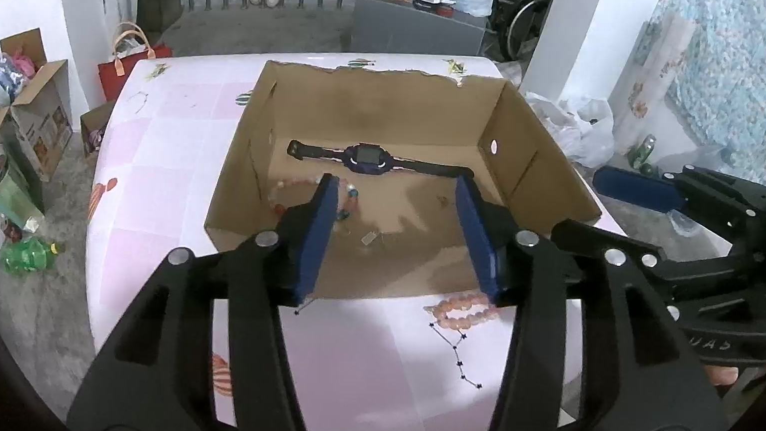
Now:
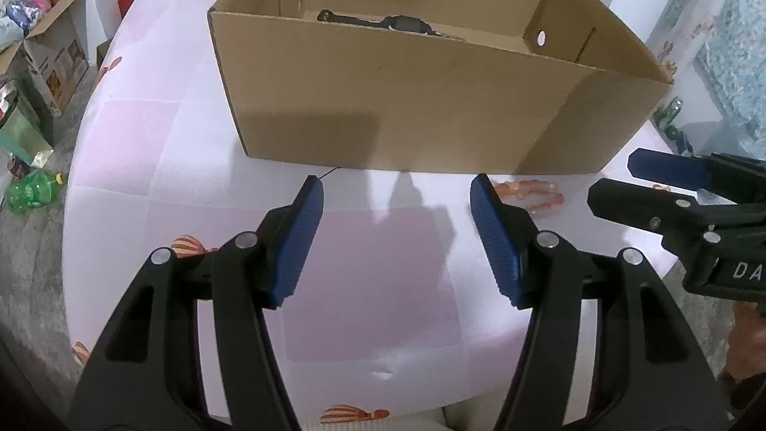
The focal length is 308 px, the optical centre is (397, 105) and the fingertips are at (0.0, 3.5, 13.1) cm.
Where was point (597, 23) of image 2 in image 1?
[539, 145]
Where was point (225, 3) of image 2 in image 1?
[216, 214]
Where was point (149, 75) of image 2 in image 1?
[145, 205]
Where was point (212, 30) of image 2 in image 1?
[209, 236]
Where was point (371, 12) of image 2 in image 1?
[335, 140]
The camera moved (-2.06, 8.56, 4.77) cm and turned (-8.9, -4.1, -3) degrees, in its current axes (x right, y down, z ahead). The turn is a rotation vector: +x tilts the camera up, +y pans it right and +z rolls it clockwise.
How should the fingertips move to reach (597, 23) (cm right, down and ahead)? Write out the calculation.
Match in image 1: (539, 145)
Lens distortion: too large to triangulate
Estimated depth ≈ 24.5 cm
Right of the camera ≈ 19.4 cm
Down from the camera ≈ -7.9 cm
From the fingertips = (right, down, depth) - fingertips = (19.4, -7.9, 24.5) - (0.0, 3.5, 13.1) = (19.4, -11.4, 11.4) cm
Would the fingertips close on that exact spot? no
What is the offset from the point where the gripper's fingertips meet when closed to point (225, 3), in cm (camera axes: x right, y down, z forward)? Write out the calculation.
Match in image 1: (216, 214)
Lens distortion: too large to triangulate
Estimated depth ≈ 12.8 cm
Right of the camera ≈ -8.4 cm
Down from the camera ≈ -5.0 cm
From the fingertips = (right, down, depth) - fingertips = (-8.4, -5.0, 12.8) - (0.0, 3.5, 13.1) = (-8.4, -8.5, -0.3) cm
Would the fingertips close on that exact spot? no
